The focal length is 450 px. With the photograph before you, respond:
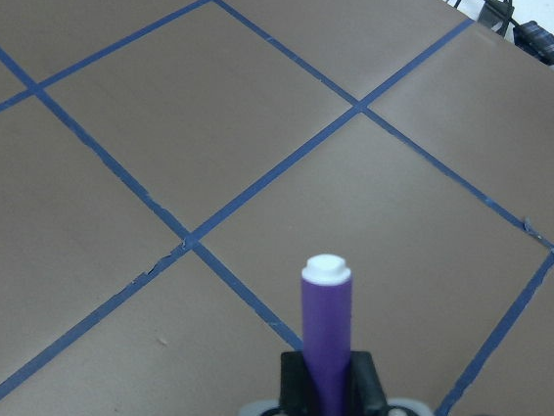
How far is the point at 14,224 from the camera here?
15.54 inches

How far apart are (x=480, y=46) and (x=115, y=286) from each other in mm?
506

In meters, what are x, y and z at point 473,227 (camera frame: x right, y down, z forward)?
(0.188, 0.019, 0.429)

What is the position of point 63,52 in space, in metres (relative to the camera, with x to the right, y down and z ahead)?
(-0.231, -0.168, 0.500)

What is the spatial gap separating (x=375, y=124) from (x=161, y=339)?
0.302 meters

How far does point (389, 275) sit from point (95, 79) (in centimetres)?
35.8

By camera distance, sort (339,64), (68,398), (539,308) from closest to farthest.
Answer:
(68,398) → (539,308) → (339,64)

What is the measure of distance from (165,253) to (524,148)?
0.389m

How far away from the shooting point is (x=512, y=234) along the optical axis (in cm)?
42.8

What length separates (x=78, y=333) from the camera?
0.353 m

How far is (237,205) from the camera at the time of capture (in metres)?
0.421

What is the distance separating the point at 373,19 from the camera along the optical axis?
1.878 feet

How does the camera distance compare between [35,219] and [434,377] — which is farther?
[35,219]

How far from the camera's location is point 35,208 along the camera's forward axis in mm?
404

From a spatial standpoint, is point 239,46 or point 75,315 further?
point 239,46

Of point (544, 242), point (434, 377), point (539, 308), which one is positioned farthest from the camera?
point (544, 242)

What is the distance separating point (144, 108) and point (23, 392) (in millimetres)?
278

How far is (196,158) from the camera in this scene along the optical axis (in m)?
0.444

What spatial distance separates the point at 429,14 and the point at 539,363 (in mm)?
439

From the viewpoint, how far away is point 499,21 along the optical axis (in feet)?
2.147

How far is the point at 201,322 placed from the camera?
0.364m

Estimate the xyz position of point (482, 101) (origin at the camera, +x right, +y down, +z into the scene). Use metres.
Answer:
(0.235, -0.122, 0.515)

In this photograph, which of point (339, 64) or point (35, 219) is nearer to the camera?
point (35, 219)
